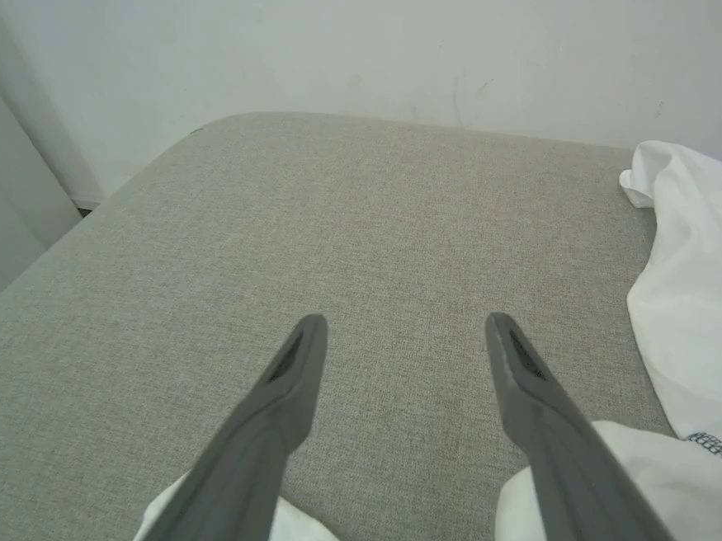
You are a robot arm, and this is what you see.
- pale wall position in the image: column 390, row 46
